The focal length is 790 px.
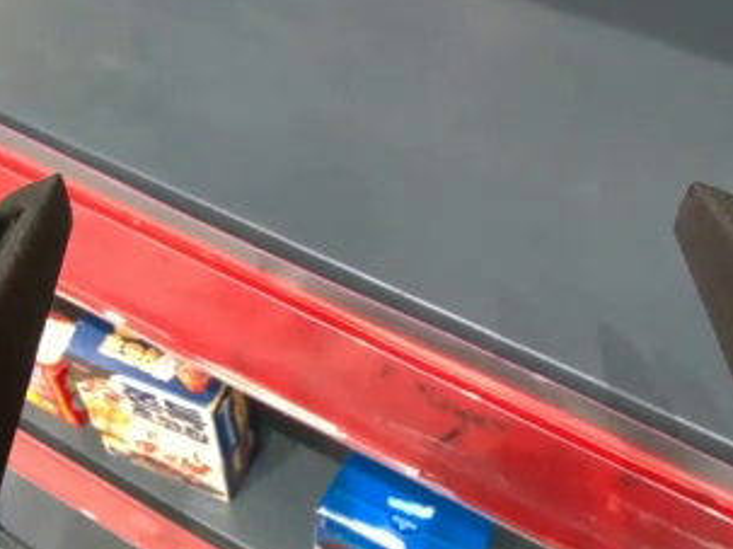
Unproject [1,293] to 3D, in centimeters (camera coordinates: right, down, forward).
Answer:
(-4.4, 0.2, 9.3)

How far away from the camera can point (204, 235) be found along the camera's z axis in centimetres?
21.8

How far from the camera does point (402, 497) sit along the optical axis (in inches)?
14.37

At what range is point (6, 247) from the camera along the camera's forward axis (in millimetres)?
99

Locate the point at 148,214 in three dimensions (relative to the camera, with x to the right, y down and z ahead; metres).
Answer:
(-0.062, -0.017, 0.222)

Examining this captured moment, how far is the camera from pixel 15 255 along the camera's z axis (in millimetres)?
98

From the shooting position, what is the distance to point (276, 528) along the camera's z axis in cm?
44.7

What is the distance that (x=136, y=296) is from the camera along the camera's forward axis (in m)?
0.23

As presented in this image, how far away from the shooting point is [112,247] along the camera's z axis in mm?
229

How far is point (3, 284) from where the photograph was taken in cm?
9.3

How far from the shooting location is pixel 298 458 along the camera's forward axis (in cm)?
47.0
